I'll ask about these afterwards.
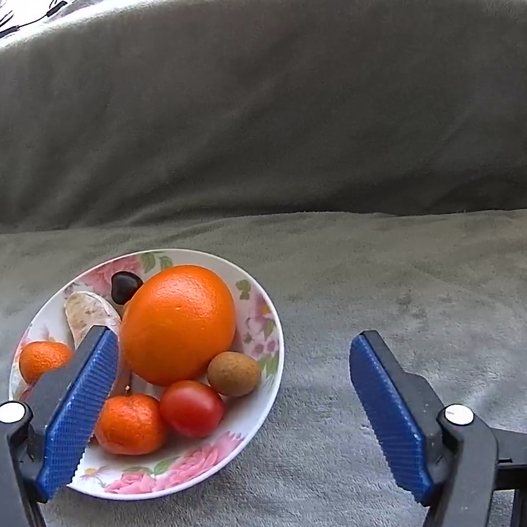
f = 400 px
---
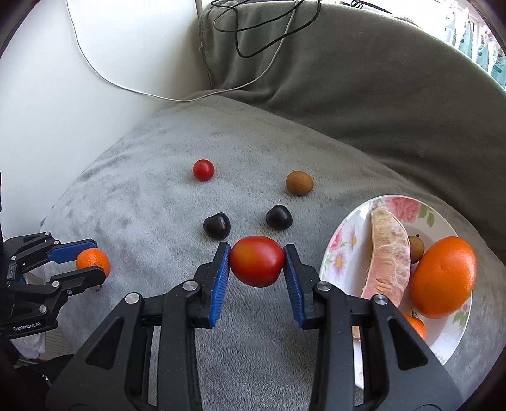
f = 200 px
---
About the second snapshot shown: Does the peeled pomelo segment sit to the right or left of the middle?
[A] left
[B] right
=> [B]
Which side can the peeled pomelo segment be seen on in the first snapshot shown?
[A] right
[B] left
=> [B]
